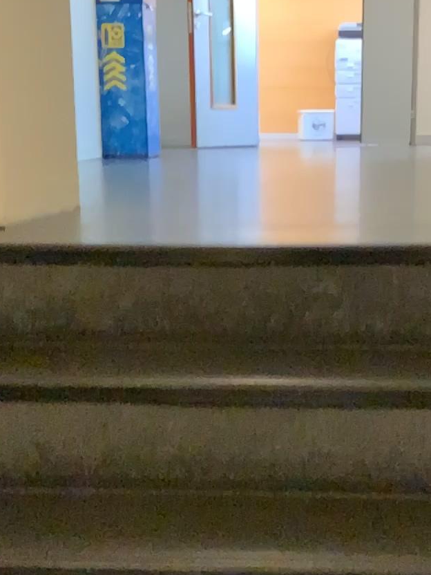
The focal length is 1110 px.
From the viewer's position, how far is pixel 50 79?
2.50 m

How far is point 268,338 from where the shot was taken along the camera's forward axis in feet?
5.95

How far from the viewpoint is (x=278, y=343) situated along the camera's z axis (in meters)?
1.81

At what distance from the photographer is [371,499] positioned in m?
1.52

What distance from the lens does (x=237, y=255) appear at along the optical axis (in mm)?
1849

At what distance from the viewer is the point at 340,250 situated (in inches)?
71.7

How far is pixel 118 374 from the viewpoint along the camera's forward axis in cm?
167

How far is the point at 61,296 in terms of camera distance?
6.22 feet
